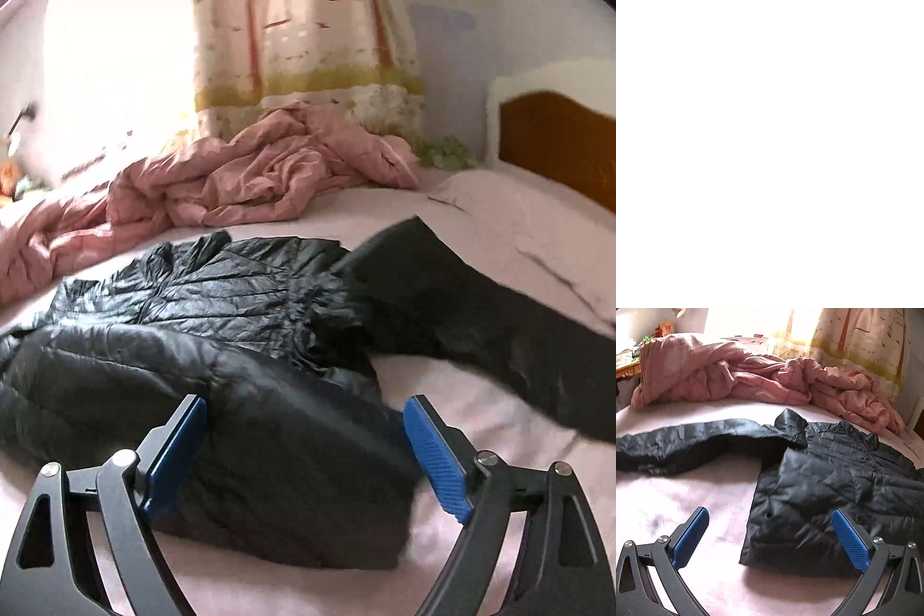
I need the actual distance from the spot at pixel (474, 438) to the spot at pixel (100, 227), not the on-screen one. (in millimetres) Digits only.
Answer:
857
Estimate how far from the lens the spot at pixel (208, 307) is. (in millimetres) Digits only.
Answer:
340
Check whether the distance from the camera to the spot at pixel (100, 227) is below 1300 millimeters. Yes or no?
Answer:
yes
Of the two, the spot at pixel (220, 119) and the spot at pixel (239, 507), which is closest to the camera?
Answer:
spot at pixel (239, 507)
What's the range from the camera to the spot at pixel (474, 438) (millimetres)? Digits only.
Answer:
171
